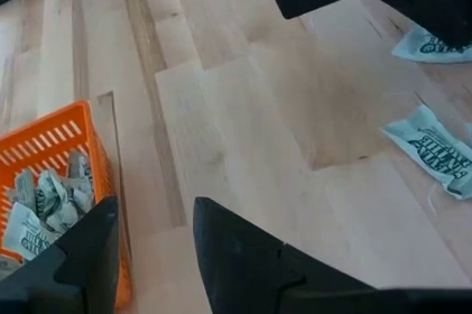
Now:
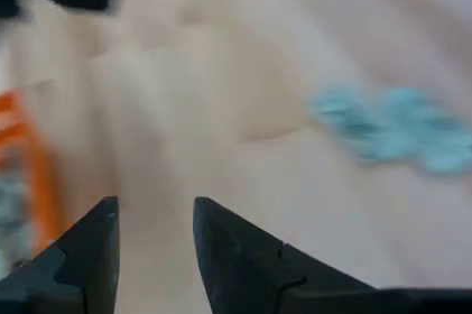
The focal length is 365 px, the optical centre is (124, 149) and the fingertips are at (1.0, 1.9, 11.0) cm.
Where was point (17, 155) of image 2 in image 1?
[83, 164]
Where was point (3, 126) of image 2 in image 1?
[70, 135]
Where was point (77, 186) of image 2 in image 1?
[138, 198]
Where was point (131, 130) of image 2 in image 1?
[195, 147]
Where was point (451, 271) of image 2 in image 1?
out of view
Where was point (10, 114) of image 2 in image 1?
[75, 124]
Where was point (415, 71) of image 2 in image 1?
out of view
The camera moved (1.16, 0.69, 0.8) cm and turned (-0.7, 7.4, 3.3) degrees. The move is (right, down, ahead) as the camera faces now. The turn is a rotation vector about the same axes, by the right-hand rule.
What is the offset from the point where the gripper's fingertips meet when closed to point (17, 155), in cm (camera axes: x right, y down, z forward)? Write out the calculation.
In image 1: (83, 164)
Lens distortion: small
Without the rotation = (83, 164) rotated by (0.7, -7.4, -3.3) degrees = (35, 164)
Parallax in x = 35 - 17 = 18 px
Pixels from centre = 35 - 124 = -89 px
Depth = (focal length · move right - pixels from centre · move ahead) / parallax = (365 · 1.16 - (-89) · 0.8) / 18 = (423.4 - (-71.2)) / 18 = 494.6 / 18 = 27.5 cm
Right of the camera = (x - centre x) · depth / focal length = (17 - 124) · 27.5 / 365 = -8.1 cm
Down from the camera = (y - centre y) · depth / focal length = (155 - 149) · 27.5 / 365 = 0.5 cm
Offset = (right, down, depth) - fingertips = (-8.1, 0.5, 27.5) - (1.0, 1.9, 11.0) = (-9.1, -1.4, 16.5) cm
Is that point where the fingertips would close? no
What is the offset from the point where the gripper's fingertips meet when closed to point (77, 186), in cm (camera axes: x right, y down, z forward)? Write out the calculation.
In image 1: (138, 198)
Lens distortion: small
Without the rotation = (138, 198) rotated by (0.7, -7.4, -3.3) degrees = (93, 194)
Parallax in x = 93 - 77 = 16 px
Pixels from centre = 93 - 124 = -31 px
Depth = (focal length · move right - pixels from centre · move ahead) / parallax = (365 · 1.16 - (-31) · 0.8) / 16 = (423.4 - (-24.8)) / 16 = 448.2 / 16 = 28.0 cm
Right of the camera = (x - centre x) · depth / focal length = (77 - 124) · 28.0 / 365 = -3.6 cm
Down from the camera = (y - centre y) · depth / focal length = (186 - 149) · 28.0 / 365 = 2.8 cm
Offset = (right, down, depth) - fingertips = (-3.6, 2.8, 28.0) - (1.0, 1.9, 11.0) = (-4.6, 0.9, 17.0) cm
Is that point where the fingertips would close? no
